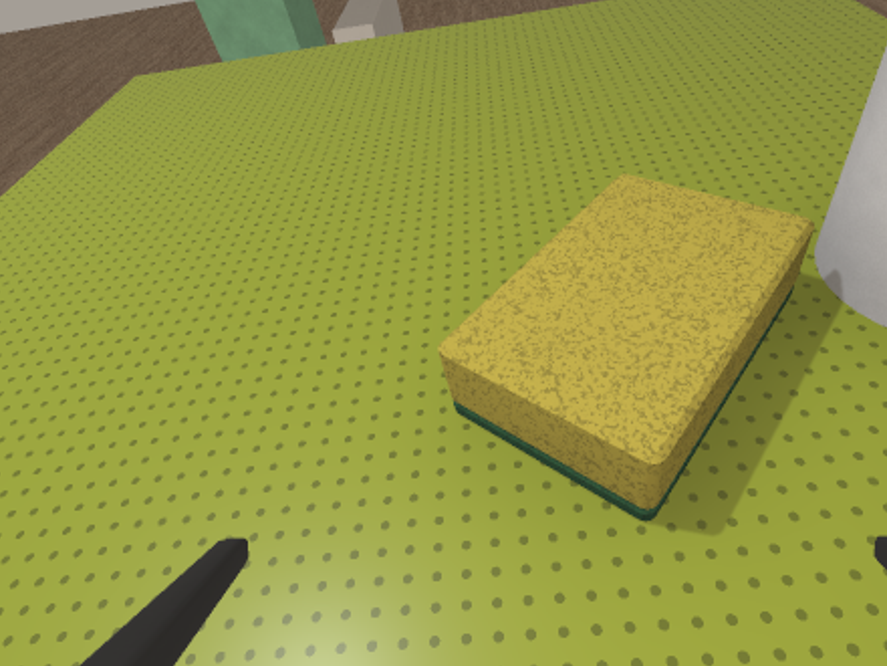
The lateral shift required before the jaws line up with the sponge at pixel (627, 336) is 28 mm to the right.
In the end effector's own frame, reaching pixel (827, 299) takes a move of 112 mm to the right, 26 mm up and 121 mm forward.
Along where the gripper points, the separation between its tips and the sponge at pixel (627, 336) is 76 mm.
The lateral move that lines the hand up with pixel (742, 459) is 63 mm to the right.
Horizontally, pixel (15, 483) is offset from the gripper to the left.
